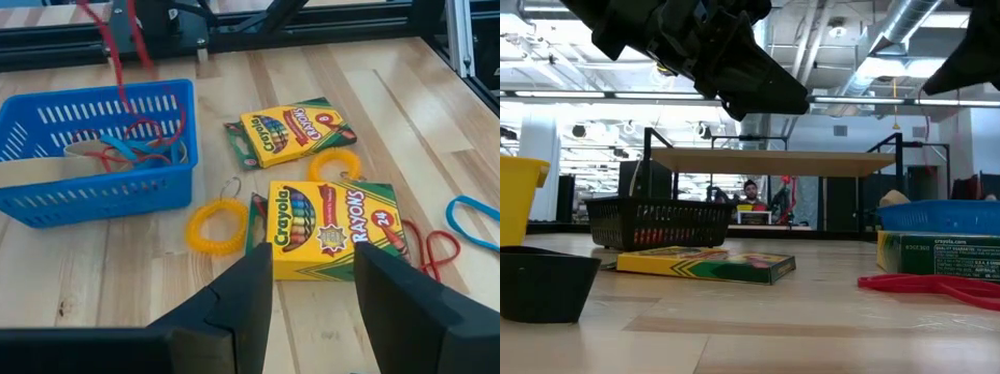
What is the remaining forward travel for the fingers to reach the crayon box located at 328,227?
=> approx. 12.7 cm
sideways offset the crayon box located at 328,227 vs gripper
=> right 2.0 cm
